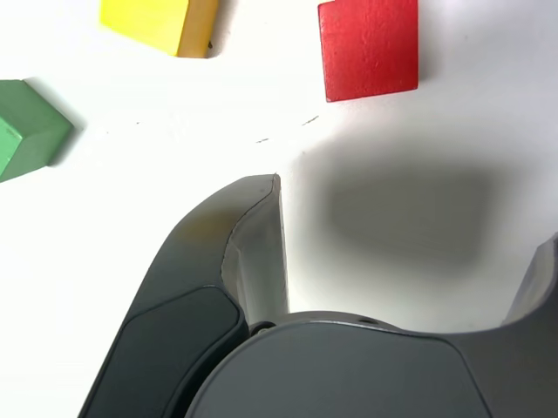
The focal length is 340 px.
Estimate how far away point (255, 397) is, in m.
0.054
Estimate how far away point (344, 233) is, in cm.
22.1
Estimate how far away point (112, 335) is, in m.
0.288
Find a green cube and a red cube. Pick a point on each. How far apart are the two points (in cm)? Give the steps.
Green cube: at (29, 125), depth ≈ 18.9 cm
Red cube: at (368, 48), depth ≈ 14.2 cm
Difference in the image plane ≈ 17.8 cm
Depth difference = 18.9 − 14.2 = 4.7 cm
Distance = √(difference in the image plane² + depth difference²) = √(17.8² + 4.7²) = 18.4 cm
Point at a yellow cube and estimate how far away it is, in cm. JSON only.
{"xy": [158, 25], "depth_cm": 15.0}
